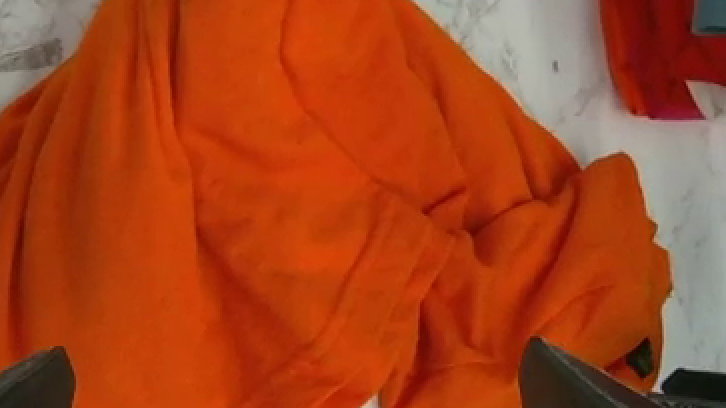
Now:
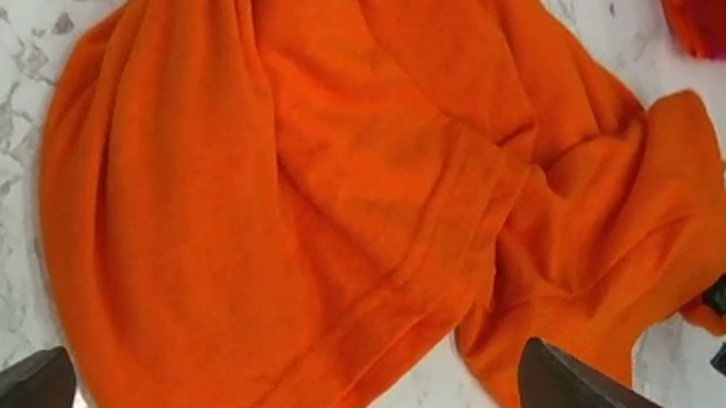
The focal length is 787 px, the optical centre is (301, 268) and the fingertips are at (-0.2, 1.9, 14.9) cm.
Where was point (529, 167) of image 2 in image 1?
[455, 235]
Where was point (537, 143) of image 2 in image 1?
[467, 207]
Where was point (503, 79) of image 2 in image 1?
[434, 146]
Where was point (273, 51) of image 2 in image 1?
[192, 131]
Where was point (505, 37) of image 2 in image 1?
[438, 105]
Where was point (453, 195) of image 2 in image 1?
[376, 265]
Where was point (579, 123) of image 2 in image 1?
[509, 188]
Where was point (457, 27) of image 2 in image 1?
[388, 97]
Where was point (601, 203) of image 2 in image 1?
[527, 268]
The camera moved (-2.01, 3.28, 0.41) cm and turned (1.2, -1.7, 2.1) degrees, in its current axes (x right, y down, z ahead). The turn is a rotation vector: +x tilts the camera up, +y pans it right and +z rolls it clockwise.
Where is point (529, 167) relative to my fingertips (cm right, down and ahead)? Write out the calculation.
In image 1: (455, 235)
Lens distortion: small
Without the rotation = (455, 235) rotated by (-1.2, 1.7, -2.1) degrees = (478, 245)
Shift in y = 245 − 167 = 78 px
Pixels from centre = 245 − 268 = -23 px
Depth = (focal length × move down − pixels from centre × move ahead) / shift = (787 × 3.28 − (-23) × 0.41) / 78 = (2581.36 − (-9.43)) / 78 = 2590.79 / 78 = 33.2 cm
Right of the camera = (x − centre x) × depth / focal length = (529 − 301) × 33.2 / 787 = 9.6 cm
Down from the camera = (y − centre y) × depth / focal length = (167 − 268) × 33.2 / 787 = -4.3 cm
From the fingertips = (right, down, depth) − fingertips = (9.6, -4.3, 33.2) − (-0.2, 1.9, 14.9) = (9.8, -6.2, 18.3) cm
Would closing now pinch that exact spot? no
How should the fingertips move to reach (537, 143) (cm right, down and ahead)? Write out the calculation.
In image 1: (467, 207)
Lens distortion: small
Without the rotation = (467, 207) rotated by (-1.2, 1.7, -2.1) degrees = (489, 217)
Shift in y = 217 − 143 = 74 px
Pixels from centre = 217 − 268 = -51 px
Depth = (focal length × move down − pixels from centre × move ahead) / shift = (787 × 3.28 − (-51) × 0.41) / 74 = (2581.36 − (-20.91)) / 74 = 2602.27 / 74 = 35.2 cm
Right of the camera = (x − centre x) × depth / focal length = (537 − 301) × 35.2 / 787 = 10.6 cm
Down from the camera = (y − centre y) × depth / focal length = (143 − 268) × 35.2 / 787 = -5.6 cm
From the fingertips = (right, down, depth) − fingertips = (10.6, -5.6, 35.2) − (-0.2, 1.9, 14.9) = (10.8, -7.5, 20.3) cm
Would closing now pinch that exact spot? no
